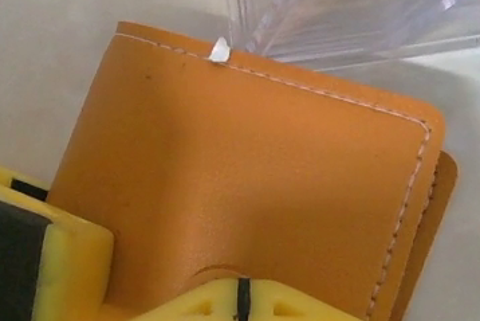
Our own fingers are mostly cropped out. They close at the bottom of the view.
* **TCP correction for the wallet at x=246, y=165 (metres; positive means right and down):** 0.000, -0.019
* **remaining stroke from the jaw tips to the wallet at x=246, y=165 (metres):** 0.017
